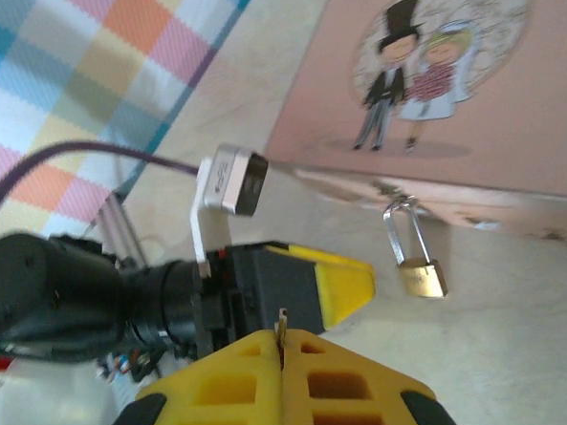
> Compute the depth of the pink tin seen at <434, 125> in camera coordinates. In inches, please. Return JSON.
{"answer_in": 8.8}
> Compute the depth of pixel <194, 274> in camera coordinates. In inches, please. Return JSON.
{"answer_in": 8.4}
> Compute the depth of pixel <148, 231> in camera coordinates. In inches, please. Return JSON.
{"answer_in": 23.3}
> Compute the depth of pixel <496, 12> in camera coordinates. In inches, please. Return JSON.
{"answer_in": 8.7}
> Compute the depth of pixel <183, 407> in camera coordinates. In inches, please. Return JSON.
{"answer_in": 2.4}
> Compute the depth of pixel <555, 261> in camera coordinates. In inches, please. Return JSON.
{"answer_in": 9.2}
